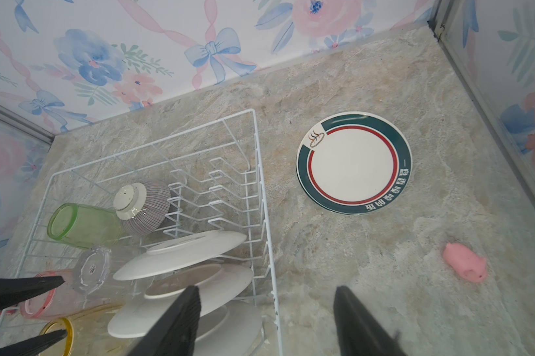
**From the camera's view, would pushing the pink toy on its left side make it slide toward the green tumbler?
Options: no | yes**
no

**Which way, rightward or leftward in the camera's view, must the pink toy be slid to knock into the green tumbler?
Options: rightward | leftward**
leftward

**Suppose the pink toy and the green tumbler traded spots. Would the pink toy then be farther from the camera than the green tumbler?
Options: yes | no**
yes

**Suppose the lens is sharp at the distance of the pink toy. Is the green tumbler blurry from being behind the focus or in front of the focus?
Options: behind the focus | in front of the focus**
behind the focus

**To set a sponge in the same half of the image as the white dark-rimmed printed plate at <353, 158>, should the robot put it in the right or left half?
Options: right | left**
right

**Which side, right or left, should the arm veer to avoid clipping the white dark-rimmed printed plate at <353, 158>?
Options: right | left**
left

